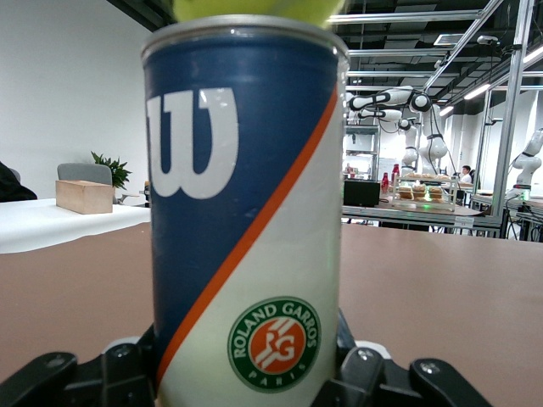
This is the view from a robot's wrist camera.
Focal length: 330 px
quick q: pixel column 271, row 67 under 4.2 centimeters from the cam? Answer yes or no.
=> no
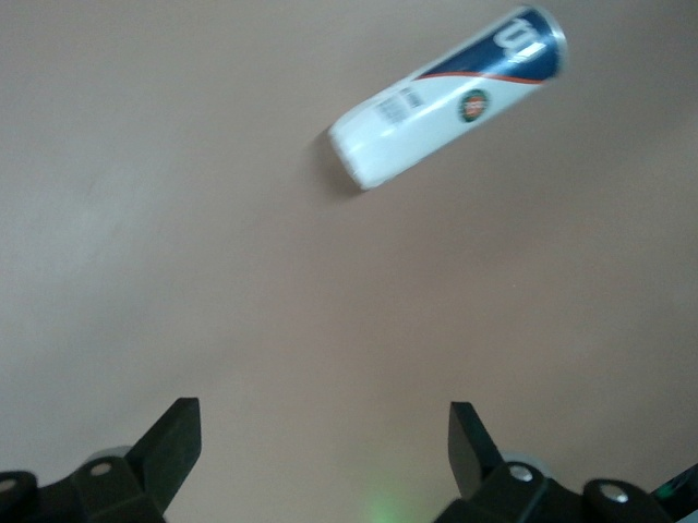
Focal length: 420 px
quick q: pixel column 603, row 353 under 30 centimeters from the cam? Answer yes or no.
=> no
